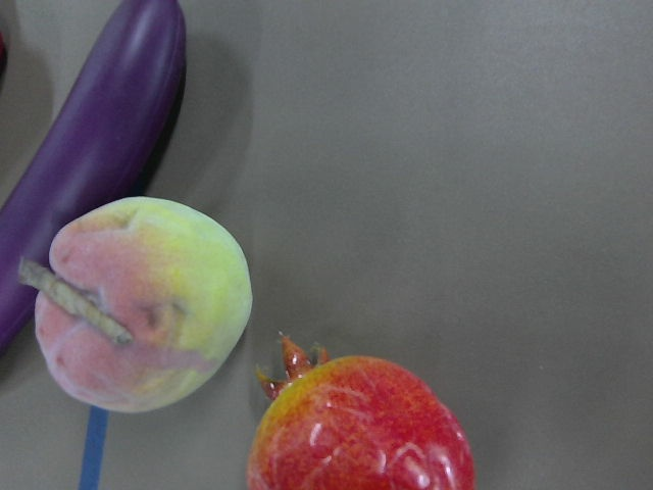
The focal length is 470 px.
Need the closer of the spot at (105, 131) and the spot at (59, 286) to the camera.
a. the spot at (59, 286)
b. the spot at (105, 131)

a

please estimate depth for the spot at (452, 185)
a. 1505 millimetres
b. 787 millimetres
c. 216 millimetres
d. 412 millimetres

c

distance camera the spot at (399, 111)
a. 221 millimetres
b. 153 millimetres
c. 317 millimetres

a

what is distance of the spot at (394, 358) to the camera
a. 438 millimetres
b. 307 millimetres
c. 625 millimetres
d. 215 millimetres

d

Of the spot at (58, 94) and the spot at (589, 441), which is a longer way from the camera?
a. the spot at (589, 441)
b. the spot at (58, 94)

b

